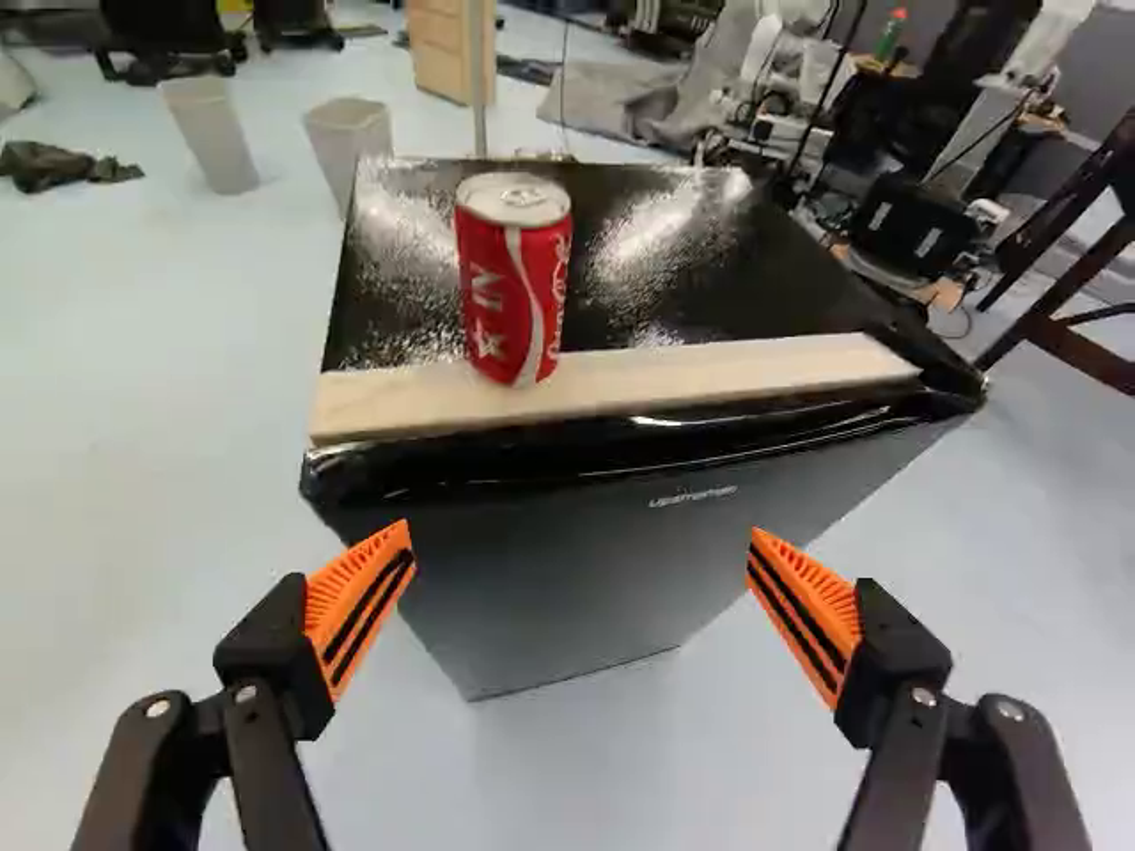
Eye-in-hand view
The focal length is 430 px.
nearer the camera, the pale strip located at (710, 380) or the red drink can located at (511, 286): the red drink can
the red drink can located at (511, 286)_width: 56 mm
